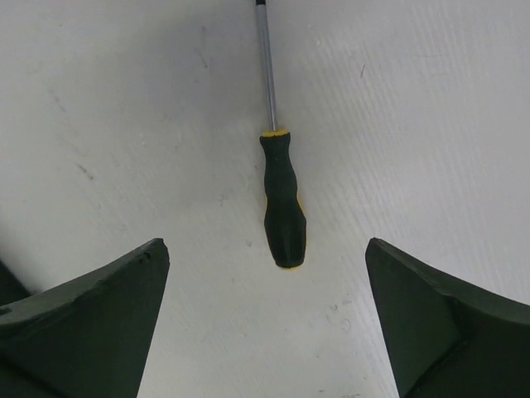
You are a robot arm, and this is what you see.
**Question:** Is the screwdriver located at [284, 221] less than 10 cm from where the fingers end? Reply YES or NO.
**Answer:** YES

